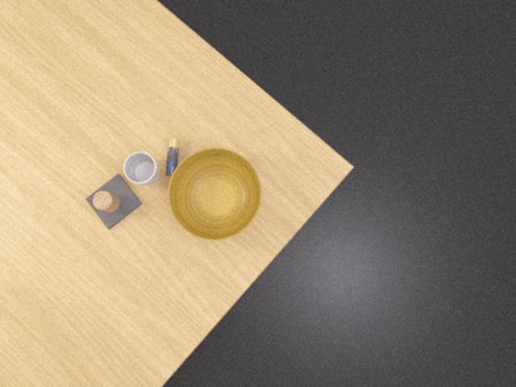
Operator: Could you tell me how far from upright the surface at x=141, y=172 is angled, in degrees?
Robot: 90
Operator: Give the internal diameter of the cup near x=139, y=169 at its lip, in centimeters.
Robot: 5.4
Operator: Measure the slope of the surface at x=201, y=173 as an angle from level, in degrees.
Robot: 38
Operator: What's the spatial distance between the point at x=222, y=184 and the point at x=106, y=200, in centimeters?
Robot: 21.0
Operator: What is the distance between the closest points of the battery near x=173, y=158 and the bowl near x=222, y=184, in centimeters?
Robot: 2.1
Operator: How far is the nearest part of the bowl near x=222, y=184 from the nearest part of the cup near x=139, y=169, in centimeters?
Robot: 3.2
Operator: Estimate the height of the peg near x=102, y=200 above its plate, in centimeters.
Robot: 4.5
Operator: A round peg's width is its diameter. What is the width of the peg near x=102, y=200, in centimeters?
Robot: 3.4
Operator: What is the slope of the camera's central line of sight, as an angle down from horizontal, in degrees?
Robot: 82
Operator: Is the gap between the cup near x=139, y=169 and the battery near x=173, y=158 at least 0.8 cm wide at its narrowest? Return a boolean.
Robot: true
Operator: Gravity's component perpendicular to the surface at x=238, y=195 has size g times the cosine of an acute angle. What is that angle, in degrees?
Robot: 10
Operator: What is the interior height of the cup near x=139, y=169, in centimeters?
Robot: 5.2
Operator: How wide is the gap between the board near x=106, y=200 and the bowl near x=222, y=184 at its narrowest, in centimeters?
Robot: 7.2
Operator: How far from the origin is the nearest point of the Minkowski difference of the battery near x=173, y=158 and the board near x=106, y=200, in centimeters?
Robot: 6.8
